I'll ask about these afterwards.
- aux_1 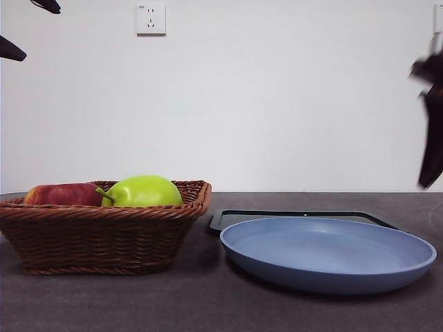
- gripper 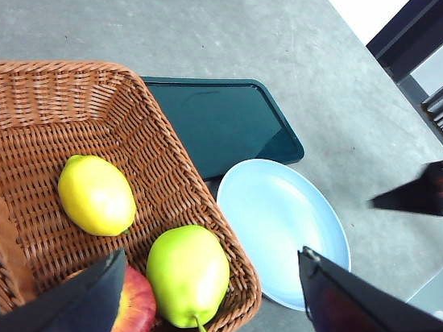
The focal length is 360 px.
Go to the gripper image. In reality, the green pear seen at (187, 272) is 3 inches wide.
